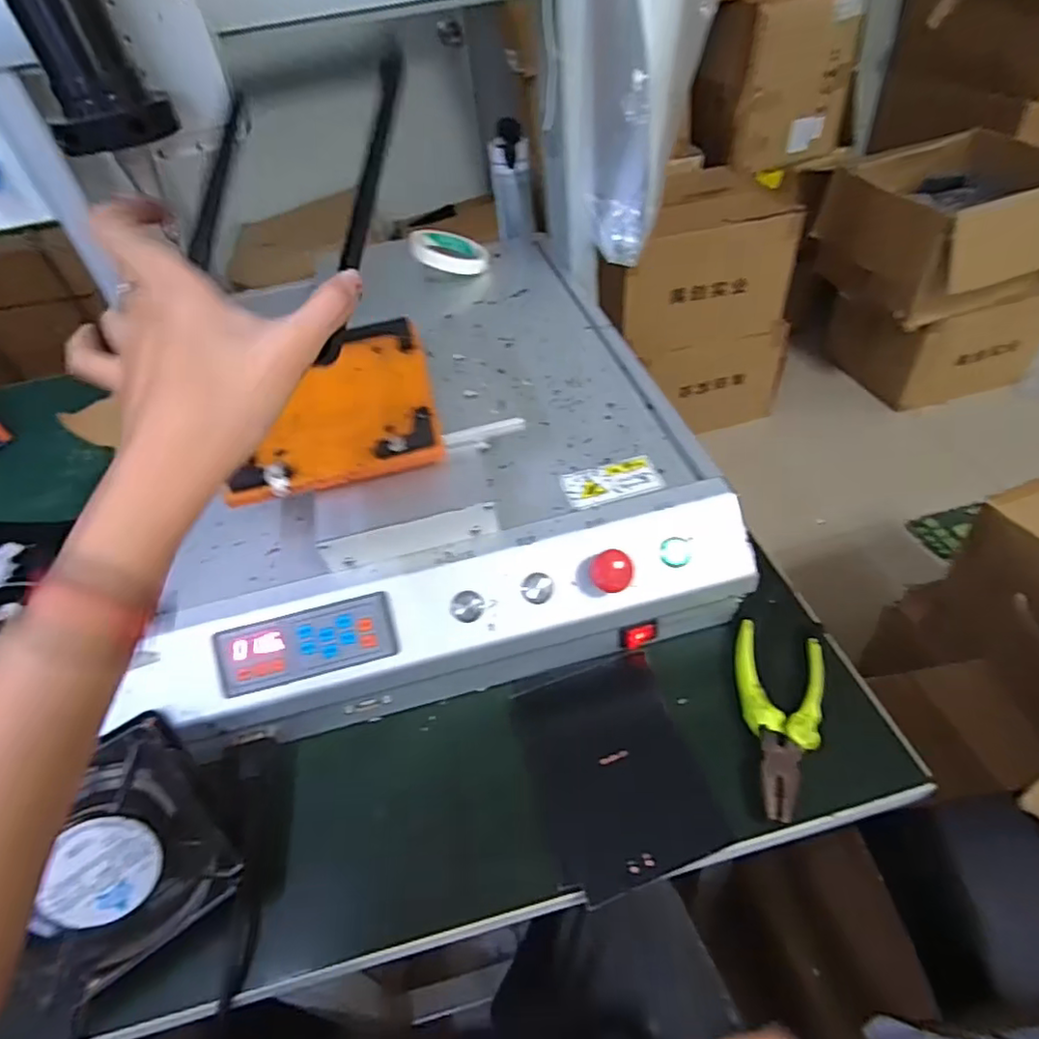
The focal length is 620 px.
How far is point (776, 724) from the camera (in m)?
0.42
